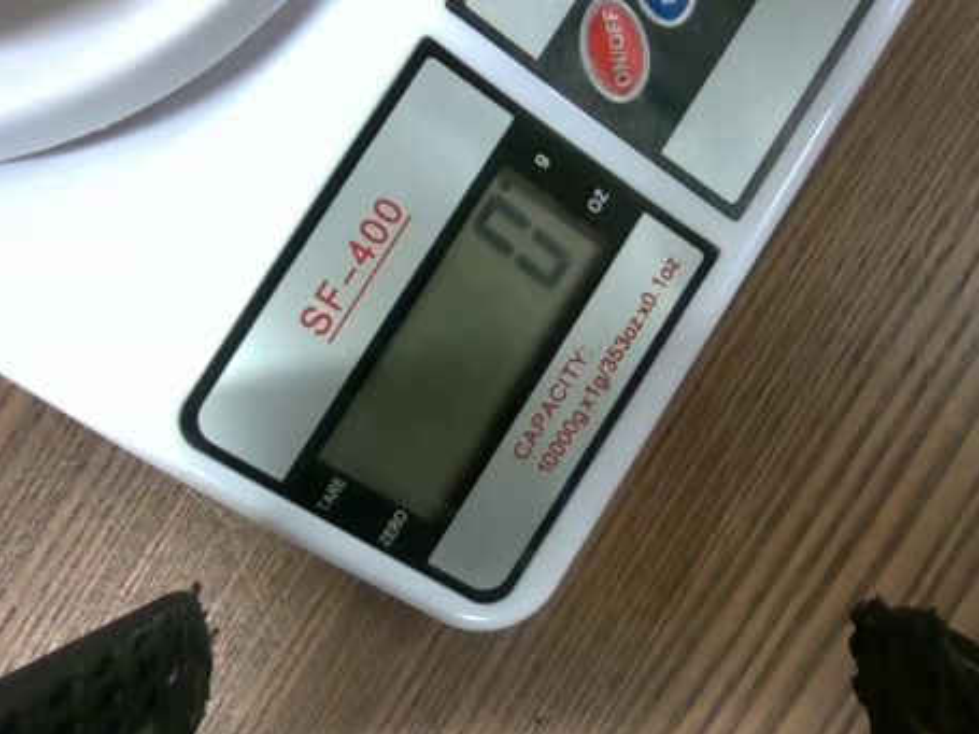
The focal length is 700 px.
Prompt: Along the gripper's pointing direction, would the scale at <364, 283> lie beyond a 40 millimeters advance? Answer yes or no.
Response: No.

Prompt: Along the gripper's pointing direction, would the display at <435, 401> lie beyond a 12 millimeters advance? Answer yes or no.
Response: Yes.

Prompt: In the gripper's frame of reference, is the display at <435, 401> up or down from the jaws' axis, and how much, in millimeters? A rough figure will do. Number only. Positive means up.
Response: +24

Prompt: Which way is the display at <435, 401> from the fingertips, left or right, and how far, in millimeters? A rough figure will do. Number only. Positive means right.
Response: -17

Prompt: Tell me which way, left or right, the TCP should go for the scale at <364, 283>.
Response: left

Prompt: vertical gripper-frame offset to the scale at <364, 283>, in millimeters? A rough figure will do. Number only. Use signs: + is up.
Response: +41

